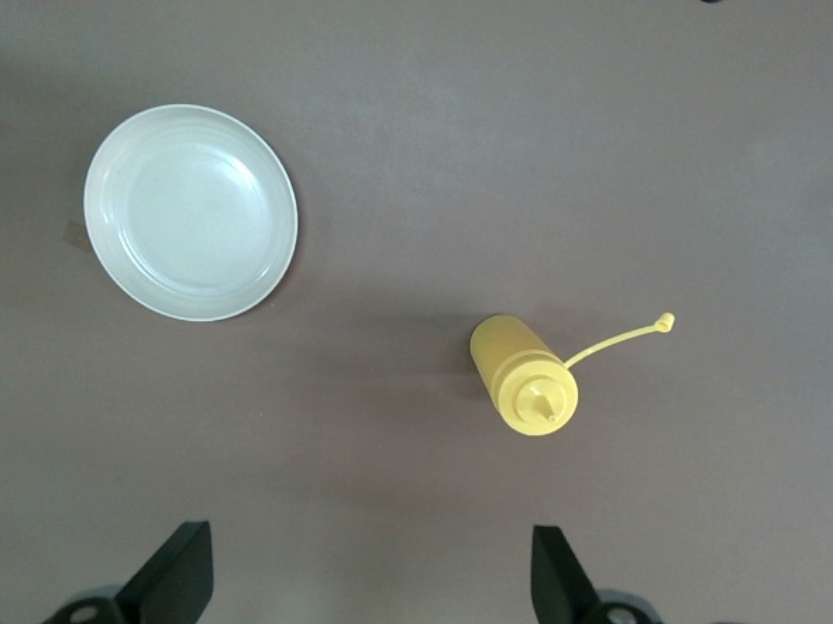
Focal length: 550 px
* **fingers to the yellow squeeze bottle forward along the gripper's pointing direction:** 9 inches
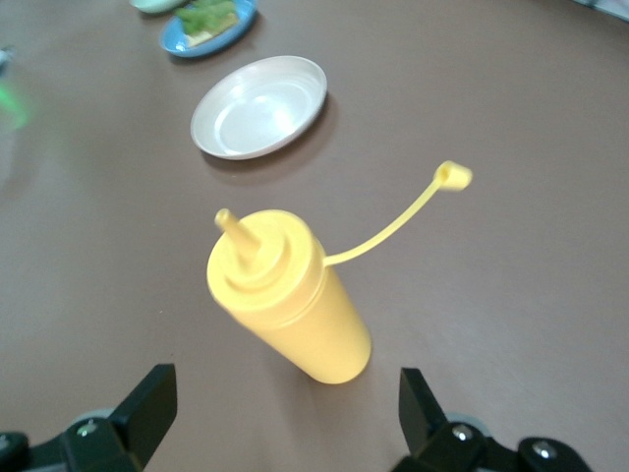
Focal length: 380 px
* **fingers to the yellow squeeze bottle forward along the gripper's pointing direction:** 1 inch
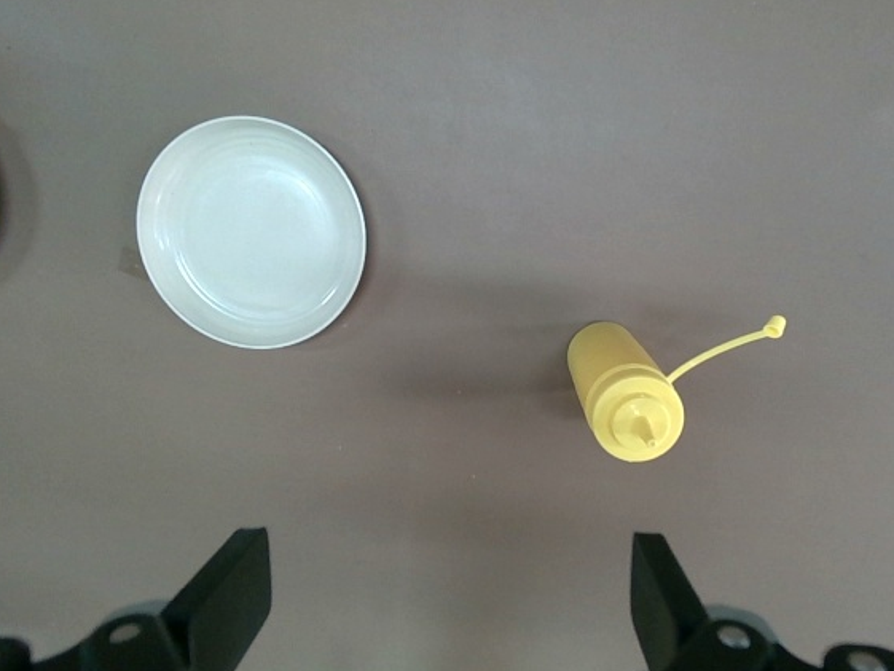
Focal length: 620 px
* **fingers to the yellow squeeze bottle forward along the gripper's pointing direction:** 9 inches
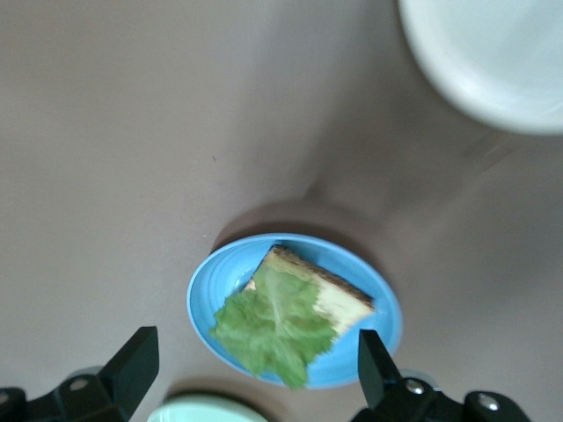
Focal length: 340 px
* **fingers to the blue plate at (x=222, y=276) forward along the gripper's pointing direction:** 6 inches
